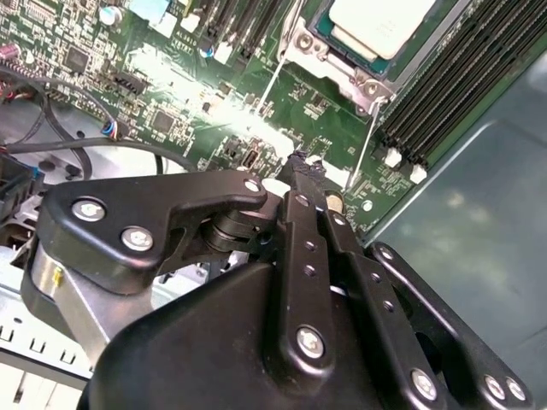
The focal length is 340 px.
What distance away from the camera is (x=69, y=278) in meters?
0.069

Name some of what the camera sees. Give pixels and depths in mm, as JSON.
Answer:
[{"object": "cpu cover", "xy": [338, 64], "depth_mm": 186}]

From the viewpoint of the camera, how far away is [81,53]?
0.195 metres

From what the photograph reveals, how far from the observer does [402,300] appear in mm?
108

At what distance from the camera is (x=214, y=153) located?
22.4 cm

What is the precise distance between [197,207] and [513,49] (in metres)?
0.196

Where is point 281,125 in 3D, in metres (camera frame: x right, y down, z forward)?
(0.006, -0.049, 0.212)

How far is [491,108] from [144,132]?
0.215 meters

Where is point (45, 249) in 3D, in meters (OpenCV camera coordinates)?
(-0.047, 0.010, 0.070)

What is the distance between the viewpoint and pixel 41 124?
211mm

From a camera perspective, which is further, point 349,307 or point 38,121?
point 38,121

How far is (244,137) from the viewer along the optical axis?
217mm

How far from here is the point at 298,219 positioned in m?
0.109

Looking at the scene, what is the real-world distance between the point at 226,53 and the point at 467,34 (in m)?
0.129

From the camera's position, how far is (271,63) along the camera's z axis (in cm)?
19.3

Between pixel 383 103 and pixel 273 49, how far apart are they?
71 millimetres

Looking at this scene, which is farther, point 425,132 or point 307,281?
point 425,132
